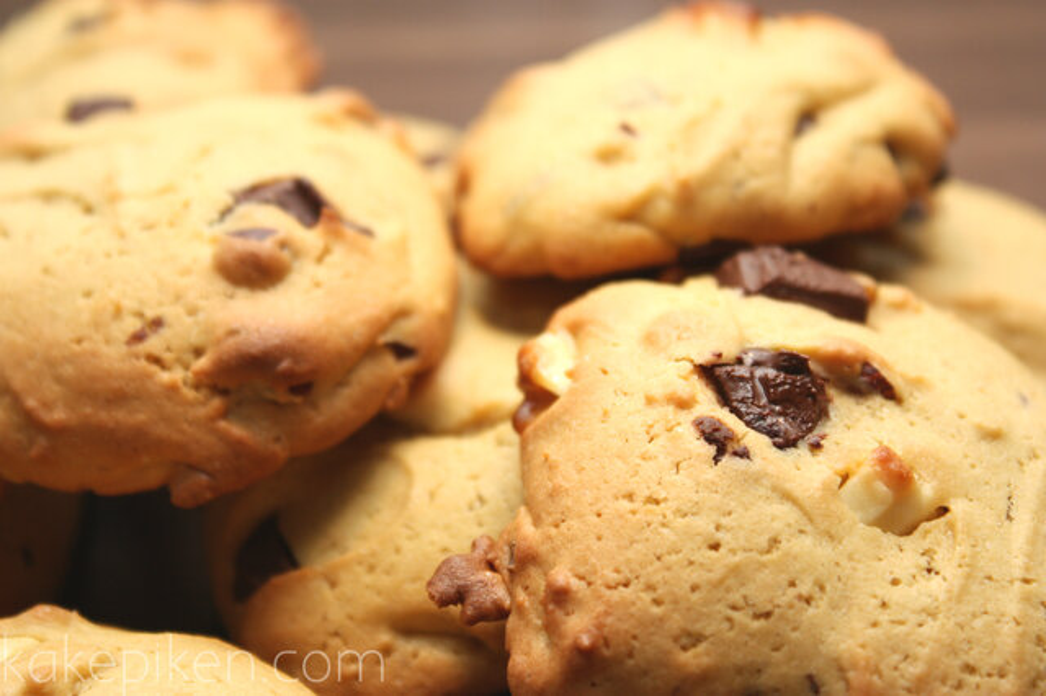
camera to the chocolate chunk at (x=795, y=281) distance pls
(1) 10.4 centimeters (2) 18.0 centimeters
(2) 18.0 centimeters

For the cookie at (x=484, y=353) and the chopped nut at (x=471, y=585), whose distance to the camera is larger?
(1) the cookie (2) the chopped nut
(1) the cookie

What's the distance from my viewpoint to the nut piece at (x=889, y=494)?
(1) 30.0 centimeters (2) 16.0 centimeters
(2) 16.0 centimeters

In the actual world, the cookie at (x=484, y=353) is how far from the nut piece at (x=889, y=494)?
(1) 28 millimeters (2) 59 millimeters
(2) 59 millimeters

